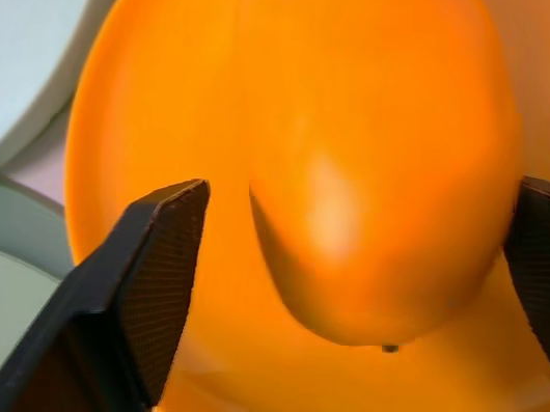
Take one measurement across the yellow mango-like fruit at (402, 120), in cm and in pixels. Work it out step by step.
Physical size ~ 5.3 cm
Endpoints: (248, 141), (514, 106)
Apparent size = sqrt((514 - 248)**2 + (141 - 106)**2) = 268 px
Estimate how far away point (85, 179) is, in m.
0.133
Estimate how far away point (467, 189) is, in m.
0.072
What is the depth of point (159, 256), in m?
0.070
